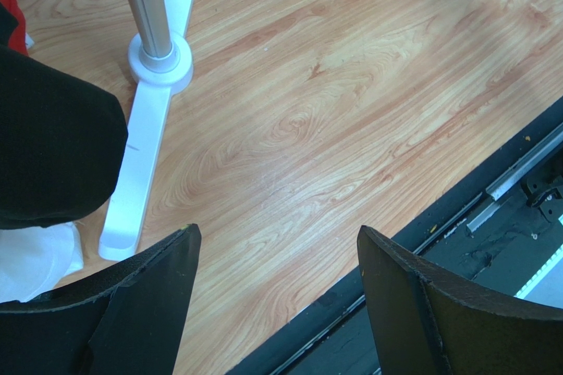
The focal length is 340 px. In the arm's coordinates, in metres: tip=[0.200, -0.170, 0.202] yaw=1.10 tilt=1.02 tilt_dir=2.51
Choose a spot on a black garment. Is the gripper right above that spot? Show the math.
Black garment: at (12, 140)
Spot straight below the gripper: (231, 234)
Error right in the image ≈ -0.095 m
Error up in the image ≈ 0.029 m
Image right, in the arm's axes = (cos(yaw), sin(yaw)) = (cos(1.10), sin(1.10)) = (0.454, 0.891)
Image up, in the arm's axes = (-sin(yaw), cos(yaw)) = (-0.891, 0.454)
Move = error right · image right + error up · image up = -0.095 · (0.454, 0.891) + 0.029 · (-0.891, 0.454) = (-0.069, -0.071) m
Goal = tip + move = (0.200, -0.170) + (-0.069, -0.071) = (0.131, -0.241) m
Length of the move = √((-0.069)² + (-0.071)²) = 0.099 m
Lined up (within 0.02 m)? 0.099 ≥ 0.02, so no
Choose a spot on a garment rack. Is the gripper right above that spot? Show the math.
Garment rack: at (137, 172)
Spot straight below the gripper: (231, 234)
Error right in the image ≈ -0.088 m
Error up in the image ≈ 0.055 m
Image right, in the arm's axes = (cos(yaw), sin(yaw)) = (cos(1.10), sin(1.10)) = (0.454, 0.891)
Image up, in the arm's axes = (-sin(yaw), cos(yaw)) = (-0.891, 0.454)
Move = error right · image right + error up · image up = -0.088 · (0.454, 0.891) + 0.055 · (-0.891, 0.454) = (-0.089, -0.053) m
Goal = tip + move = (0.200, -0.170) + (-0.089, -0.053) = (0.111, -0.223) m
Length of the move = √((-0.089)² + (-0.053)²) = 0.104 m
Lined up (within 0.02 m)? 0.104 ≥ 0.02, so no
